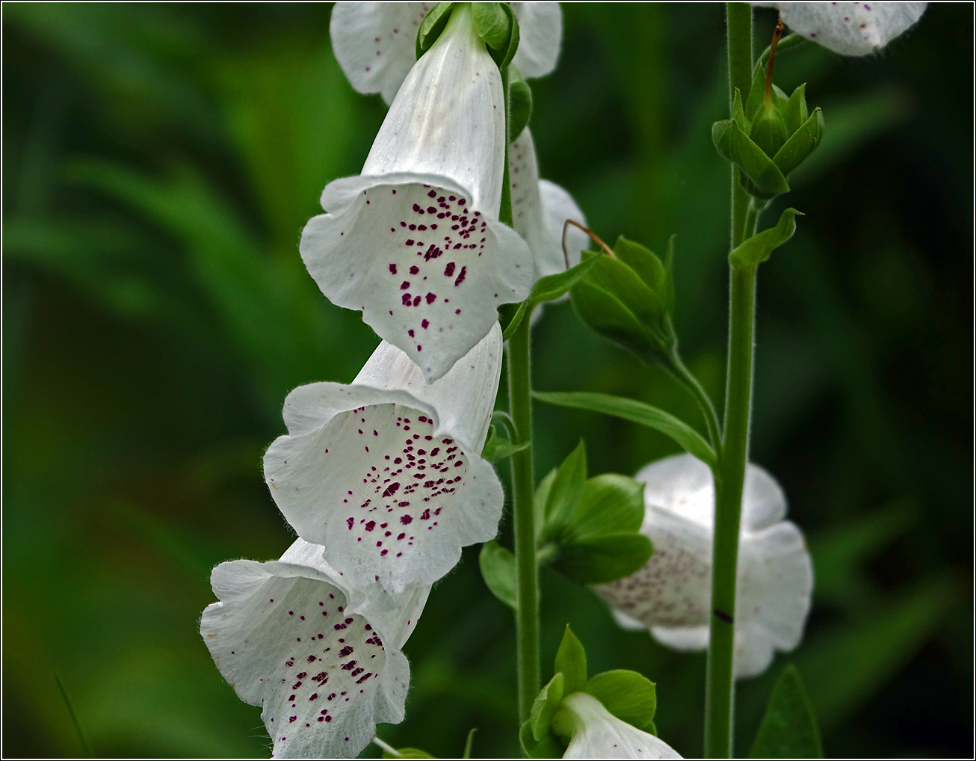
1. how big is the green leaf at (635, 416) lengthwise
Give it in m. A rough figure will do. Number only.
0.03
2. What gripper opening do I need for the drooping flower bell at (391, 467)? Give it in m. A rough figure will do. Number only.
0.03
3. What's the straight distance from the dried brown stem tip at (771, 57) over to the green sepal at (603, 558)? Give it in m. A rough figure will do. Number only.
0.09
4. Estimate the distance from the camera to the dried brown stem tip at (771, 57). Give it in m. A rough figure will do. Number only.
0.24
